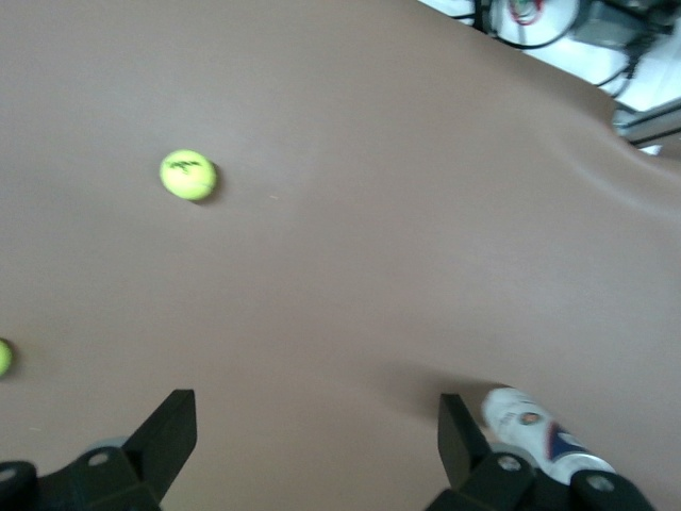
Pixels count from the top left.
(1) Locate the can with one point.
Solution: (537,426)
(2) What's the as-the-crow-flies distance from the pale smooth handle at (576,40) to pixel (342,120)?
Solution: Not visible
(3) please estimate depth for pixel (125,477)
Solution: 9.6 cm
